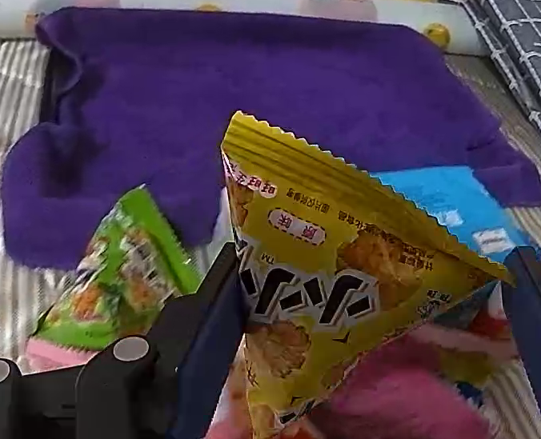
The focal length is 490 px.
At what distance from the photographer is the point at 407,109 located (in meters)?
0.400

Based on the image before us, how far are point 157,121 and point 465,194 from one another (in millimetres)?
212

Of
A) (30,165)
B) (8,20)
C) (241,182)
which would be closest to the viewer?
(241,182)

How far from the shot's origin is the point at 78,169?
286mm

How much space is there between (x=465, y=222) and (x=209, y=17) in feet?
0.890

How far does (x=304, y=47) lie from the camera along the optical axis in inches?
16.70

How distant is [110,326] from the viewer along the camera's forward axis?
0.189 m

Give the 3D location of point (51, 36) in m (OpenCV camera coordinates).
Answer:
(-0.167, -0.123, 0.320)

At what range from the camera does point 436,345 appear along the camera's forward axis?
0.663 feet

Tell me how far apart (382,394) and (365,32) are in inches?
13.99

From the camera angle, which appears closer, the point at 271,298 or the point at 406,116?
the point at 271,298

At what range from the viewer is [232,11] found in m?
0.394

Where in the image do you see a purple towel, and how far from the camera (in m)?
(250, 96), 0.374 m

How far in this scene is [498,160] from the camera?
0.342 metres

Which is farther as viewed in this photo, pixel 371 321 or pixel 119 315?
pixel 119 315

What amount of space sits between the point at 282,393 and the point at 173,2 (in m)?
0.351

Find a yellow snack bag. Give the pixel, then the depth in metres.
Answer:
[338,272], 0.102 metres

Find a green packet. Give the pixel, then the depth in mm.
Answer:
(122, 272), 208 mm

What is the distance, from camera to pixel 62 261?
9.73 inches

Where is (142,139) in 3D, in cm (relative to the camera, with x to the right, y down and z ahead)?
(-8.7, -5.1, 32.3)
